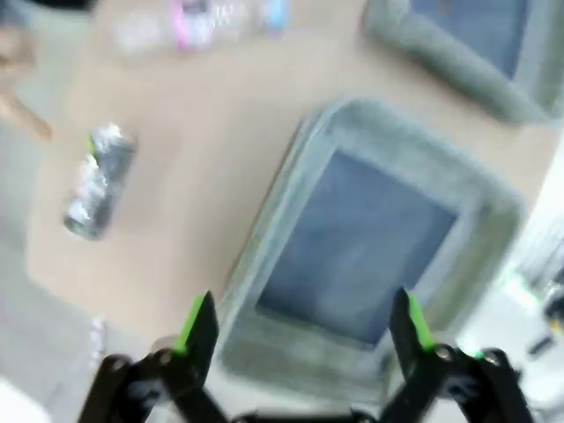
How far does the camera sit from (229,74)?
11.42 inches

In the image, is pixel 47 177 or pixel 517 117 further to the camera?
pixel 47 177

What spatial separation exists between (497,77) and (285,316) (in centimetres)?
32.8

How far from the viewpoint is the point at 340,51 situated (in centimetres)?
28.7

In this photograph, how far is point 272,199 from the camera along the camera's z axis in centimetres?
28.2

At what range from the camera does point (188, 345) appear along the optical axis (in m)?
0.102

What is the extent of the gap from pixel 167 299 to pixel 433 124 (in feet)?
1.167

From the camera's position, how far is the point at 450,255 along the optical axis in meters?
0.333

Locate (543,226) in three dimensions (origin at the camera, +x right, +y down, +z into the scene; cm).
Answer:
(51.9, 1.7, 49.2)

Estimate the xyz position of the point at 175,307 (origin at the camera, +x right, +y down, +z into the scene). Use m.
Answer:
(-0.128, 0.106, 0.351)

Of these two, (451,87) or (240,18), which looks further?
(451,87)

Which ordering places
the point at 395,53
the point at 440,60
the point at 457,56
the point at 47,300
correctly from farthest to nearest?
the point at 47,300 > the point at 395,53 > the point at 440,60 > the point at 457,56

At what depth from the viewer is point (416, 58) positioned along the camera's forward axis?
27.0 centimetres

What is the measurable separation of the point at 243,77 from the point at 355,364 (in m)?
0.354

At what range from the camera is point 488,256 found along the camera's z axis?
280mm

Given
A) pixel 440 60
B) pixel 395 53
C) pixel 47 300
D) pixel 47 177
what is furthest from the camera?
pixel 47 300

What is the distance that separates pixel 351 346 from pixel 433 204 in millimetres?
197

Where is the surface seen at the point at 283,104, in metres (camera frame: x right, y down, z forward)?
(-0.001, -0.110, 0.299)

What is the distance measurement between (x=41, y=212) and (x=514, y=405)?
17.75 inches

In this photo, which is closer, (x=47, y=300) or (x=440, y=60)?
(x=440, y=60)

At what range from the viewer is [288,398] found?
11.35 inches

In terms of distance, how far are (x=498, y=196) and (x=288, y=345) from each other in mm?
282

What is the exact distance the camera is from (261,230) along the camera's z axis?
0.276 metres
